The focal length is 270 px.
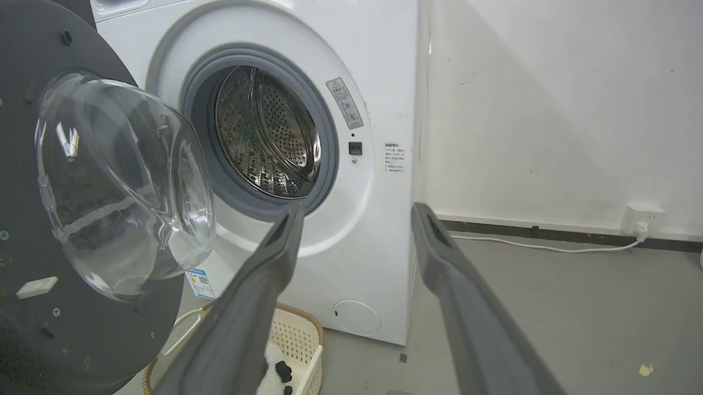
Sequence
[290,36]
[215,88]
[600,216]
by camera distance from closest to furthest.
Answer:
[290,36], [215,88], [600,216]

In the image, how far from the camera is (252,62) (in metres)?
0.446

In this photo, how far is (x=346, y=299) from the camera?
0.595 metres

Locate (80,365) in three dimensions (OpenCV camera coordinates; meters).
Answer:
(-0.262, 0.168, 0.246)

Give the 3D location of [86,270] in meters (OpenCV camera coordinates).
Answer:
(-0.274, 0.079, 0.270)

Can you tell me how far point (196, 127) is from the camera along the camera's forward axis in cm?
55.6

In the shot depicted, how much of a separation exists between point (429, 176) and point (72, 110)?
36.40 inches

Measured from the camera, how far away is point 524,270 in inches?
32.89

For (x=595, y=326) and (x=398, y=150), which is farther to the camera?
(x=595, y=326)

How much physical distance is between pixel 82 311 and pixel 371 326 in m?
0.510

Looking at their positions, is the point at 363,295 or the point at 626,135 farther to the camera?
the point at 626,135

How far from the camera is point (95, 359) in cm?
26.6

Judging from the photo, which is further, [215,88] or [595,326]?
[595,326]

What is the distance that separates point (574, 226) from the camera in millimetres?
903

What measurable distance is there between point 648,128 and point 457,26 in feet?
2.038

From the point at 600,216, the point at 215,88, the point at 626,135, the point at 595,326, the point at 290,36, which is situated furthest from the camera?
the point at 600,216

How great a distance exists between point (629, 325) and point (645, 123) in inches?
21.95

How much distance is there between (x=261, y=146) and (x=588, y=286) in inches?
40.38

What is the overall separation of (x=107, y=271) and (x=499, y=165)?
99.8 centimetres

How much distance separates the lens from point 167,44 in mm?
476

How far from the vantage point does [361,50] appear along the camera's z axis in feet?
1.213

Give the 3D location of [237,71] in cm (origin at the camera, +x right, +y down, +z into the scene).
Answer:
(-23.8, -26.3, 57.1)

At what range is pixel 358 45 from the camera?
0.368 meters
